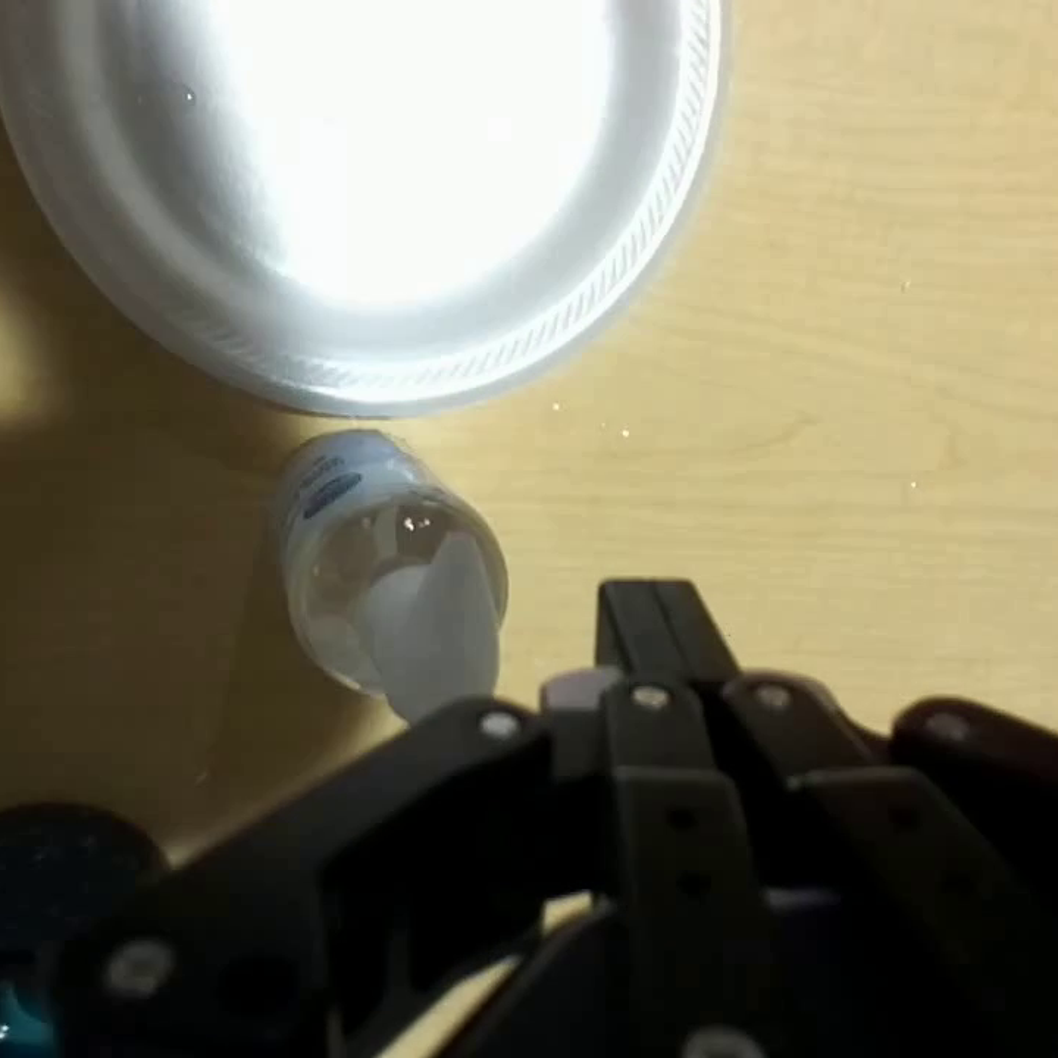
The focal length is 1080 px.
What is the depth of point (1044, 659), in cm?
46.0
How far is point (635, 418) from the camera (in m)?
0.39
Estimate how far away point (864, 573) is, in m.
0.43
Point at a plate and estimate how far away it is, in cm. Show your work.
Position in the image: (368, 381)
Opposite edges: (41, 209), (686, 209)
Apparent span = 686 - 41 = 645 px
Actual span: about 20.2 cm
Distance from the camera = focal length * actual span / apparent span = 1080 * 20.2 / 645 = 33.8 cm
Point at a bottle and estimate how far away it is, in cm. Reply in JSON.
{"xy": [343, 478], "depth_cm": 29.8}
